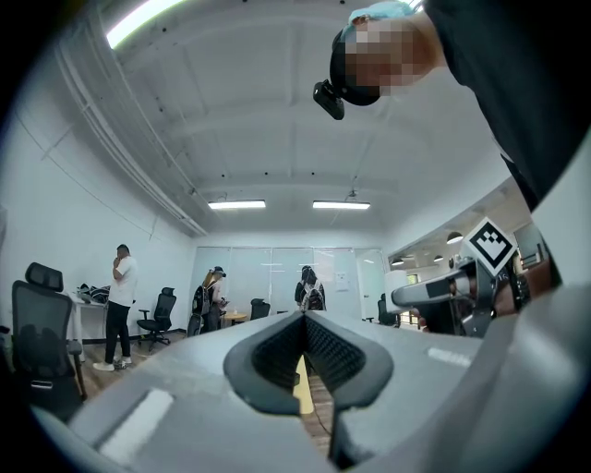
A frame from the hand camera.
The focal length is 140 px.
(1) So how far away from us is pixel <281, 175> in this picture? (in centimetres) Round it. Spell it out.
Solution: Two hundred ninety centimetres.
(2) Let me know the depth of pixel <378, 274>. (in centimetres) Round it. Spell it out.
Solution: Three hundred twenty-three centimetres.
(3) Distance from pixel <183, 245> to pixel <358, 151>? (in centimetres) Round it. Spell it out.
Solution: Four hundred forty-nine centimetres.
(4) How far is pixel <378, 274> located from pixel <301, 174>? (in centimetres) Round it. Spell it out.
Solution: Three hundred eight centimetres.
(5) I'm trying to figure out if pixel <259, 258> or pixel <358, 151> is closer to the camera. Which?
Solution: Pixel <358, 151>.
